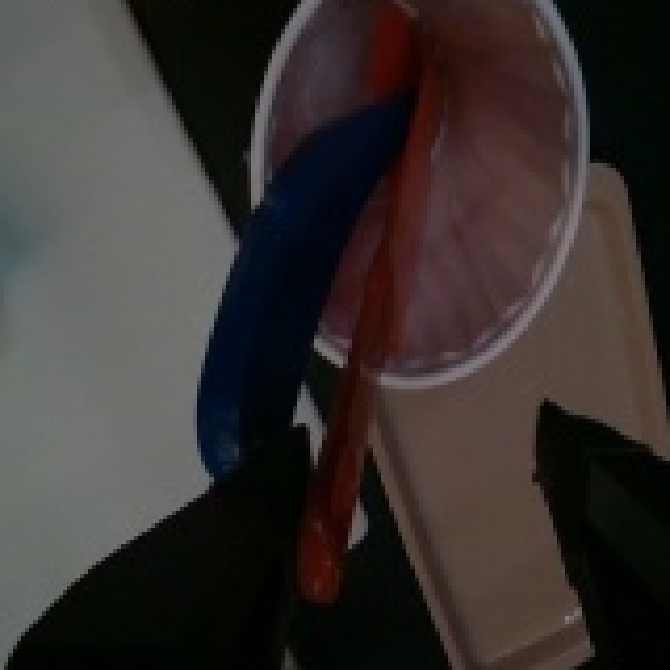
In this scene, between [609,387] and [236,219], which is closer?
[236,219]

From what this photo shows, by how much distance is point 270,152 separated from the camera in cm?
18.6

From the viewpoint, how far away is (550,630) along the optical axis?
0.363 m

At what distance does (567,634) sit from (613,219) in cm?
18.6

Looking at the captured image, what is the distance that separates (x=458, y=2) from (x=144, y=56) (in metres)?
0.117

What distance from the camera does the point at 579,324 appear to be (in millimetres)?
306

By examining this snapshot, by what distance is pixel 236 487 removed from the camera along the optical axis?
11.3 cm

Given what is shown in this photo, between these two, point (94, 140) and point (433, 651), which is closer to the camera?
point (94, 140)

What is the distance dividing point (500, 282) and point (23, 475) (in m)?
0.214

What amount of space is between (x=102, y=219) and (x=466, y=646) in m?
0.251

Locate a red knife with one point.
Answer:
(366,337)

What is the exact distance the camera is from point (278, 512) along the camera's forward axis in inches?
4.55

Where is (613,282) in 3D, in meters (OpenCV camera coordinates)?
(0.132, -0.019, 0.302)

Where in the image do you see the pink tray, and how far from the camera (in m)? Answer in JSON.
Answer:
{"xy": [487, 554], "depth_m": 0.341}

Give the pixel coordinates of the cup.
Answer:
[437, 152]

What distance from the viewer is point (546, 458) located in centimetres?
13.5

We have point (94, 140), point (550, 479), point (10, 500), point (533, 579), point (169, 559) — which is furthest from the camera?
point (533, 579)

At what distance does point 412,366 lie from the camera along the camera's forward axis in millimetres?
215

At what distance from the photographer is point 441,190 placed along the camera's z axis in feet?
0.828

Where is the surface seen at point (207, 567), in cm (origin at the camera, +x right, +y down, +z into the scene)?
(-1.7, 2.4, 8.9)
